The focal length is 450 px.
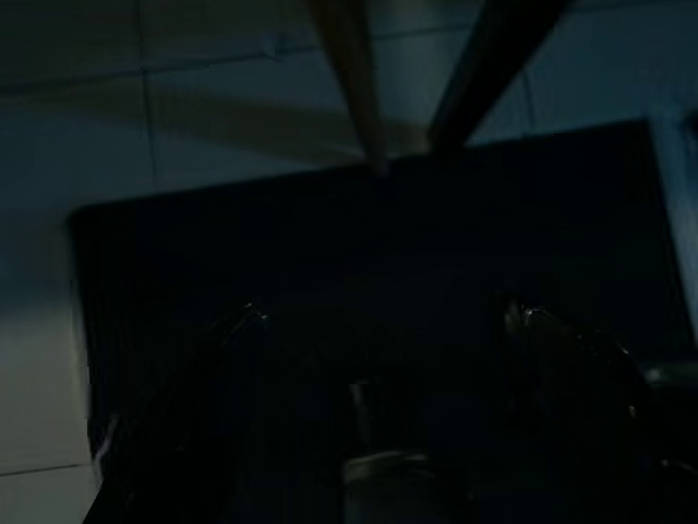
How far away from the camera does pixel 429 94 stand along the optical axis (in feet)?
2.153

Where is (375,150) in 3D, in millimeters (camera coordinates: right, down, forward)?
(25, -138, 560)

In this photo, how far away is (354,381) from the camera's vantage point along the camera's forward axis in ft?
2.082

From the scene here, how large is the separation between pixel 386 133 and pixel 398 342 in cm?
30.8

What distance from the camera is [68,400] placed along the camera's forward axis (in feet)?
2.187

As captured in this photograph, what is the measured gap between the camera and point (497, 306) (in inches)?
25.05

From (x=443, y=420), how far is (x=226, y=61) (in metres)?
0.632

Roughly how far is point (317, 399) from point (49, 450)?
0.427 m

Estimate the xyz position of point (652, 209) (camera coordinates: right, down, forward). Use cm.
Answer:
(43.6, -7.3, 64.4)

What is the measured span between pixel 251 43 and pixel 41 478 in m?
0.748

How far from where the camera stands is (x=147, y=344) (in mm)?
663

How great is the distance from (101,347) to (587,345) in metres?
0.732

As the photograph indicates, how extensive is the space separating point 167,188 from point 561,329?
67.4cm

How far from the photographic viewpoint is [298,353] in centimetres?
64.6

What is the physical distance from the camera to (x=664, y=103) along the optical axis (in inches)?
25.75

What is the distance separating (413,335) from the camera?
638mm

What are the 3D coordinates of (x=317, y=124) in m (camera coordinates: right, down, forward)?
(-0.057, -0.201, 0.661)

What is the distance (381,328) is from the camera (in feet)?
2.098
